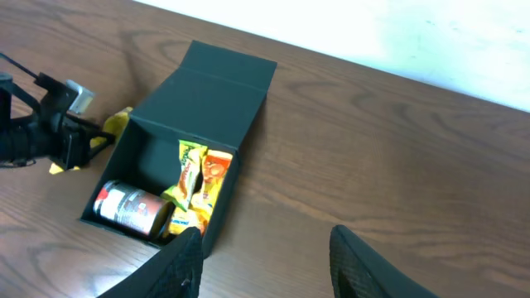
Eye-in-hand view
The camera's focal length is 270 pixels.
> Determine if the end effector, advanced 70 centimeters along its pointing direction, would still be short of the yellow-orange packet at (177, 194). (Y/N)
N
> Test item: indicate whether the lid at (204, 103) is located left or right of the gripper. Tell me briefly.
Looks like left.
> how much to nudge the hand left or right for the yellow-orange packet at (177, 194)
Answer in a sentence.
It comes to 14.8 centimeters left.
> How far do the fingertips need to slide left or right to match up with the small red cylindrical can at (126, 205)? Answer in a sentence.
That's 21.7 centimeters left.
> What forward distance along the tool axis separates the fingertips from the small red cylindrical can at (126, 205)? Tell me briefly.
Looks like 27.2 centimeters.
> How far forward is the lid at (204, 103), measured from the fingertips along where the gripper points? Tell me briefly.
42.8 centimeters more.
